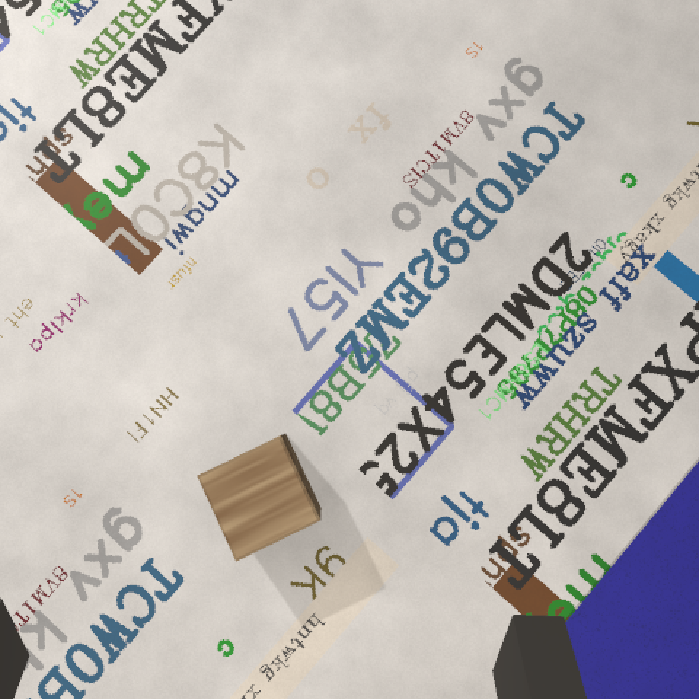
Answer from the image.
- the block depth along approach from the fingertips: 4.9 inches
- TCP approach distance the surface at (520, 194): 10.1 inches
- the surface at (501, 117) fingertip range: 11.9 inches
- the surface at (520, 194) sideways distance from gripper: right by 4.3 inches
